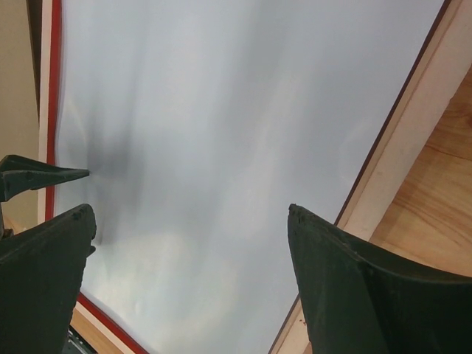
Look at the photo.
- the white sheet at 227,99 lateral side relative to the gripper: right
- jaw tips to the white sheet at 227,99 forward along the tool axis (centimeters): 12
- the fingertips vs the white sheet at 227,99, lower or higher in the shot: lower
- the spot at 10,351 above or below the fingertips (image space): below
